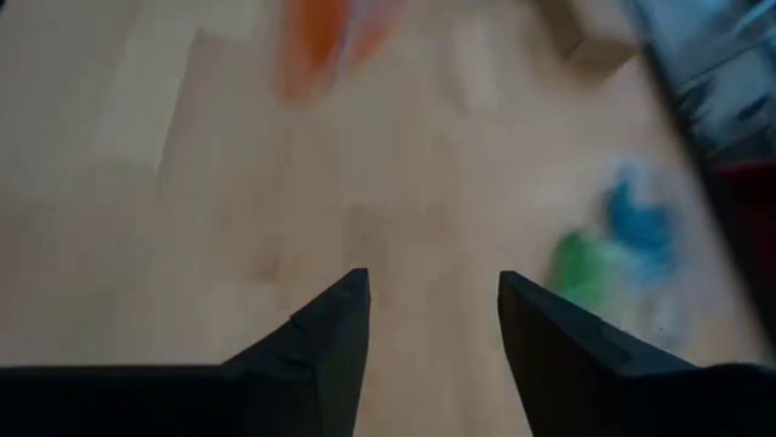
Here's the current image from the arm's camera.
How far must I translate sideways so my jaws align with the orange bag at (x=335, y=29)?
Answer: Left by 0.068 m.
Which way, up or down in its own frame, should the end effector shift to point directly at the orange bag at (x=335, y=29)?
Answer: Up.
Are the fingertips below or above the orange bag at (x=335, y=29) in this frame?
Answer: Below.
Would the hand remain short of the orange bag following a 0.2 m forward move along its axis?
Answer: Yes.
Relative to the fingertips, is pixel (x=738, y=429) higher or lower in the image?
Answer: Lower.
